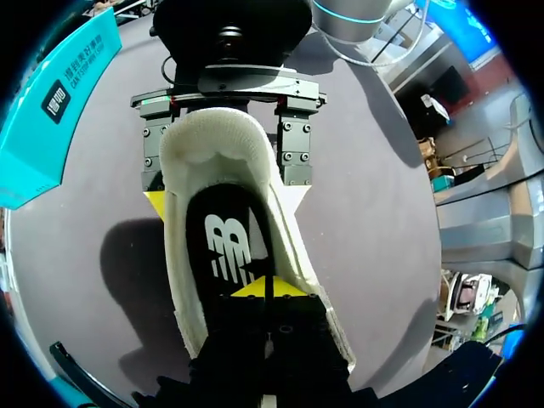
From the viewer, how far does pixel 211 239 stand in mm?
121

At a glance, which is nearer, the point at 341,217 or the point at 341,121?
the point at 341,217

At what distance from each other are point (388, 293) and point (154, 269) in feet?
0.95

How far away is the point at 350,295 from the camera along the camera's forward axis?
0.584ft

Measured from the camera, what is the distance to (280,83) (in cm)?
9.0

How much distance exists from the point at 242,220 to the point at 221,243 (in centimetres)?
2.2

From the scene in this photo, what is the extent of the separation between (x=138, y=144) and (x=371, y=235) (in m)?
0.30

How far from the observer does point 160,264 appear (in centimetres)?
14.2

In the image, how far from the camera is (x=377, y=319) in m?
0.18

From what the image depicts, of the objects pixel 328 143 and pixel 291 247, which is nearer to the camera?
pixel 291 247

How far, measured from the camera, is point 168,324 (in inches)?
5.15

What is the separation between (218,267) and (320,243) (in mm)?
107

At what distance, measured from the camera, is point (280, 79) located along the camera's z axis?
3.50 inches

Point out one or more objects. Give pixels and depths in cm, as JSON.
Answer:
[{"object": "black insole", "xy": [223, 246], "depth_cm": 12.2}]

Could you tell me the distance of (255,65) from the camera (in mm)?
83

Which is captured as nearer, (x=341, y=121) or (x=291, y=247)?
(x=291, y=247)

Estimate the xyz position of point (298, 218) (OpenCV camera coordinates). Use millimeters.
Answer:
(29, 10, 181)

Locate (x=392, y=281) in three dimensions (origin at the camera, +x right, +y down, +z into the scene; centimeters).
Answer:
(17.2, 10.4, 19.5)
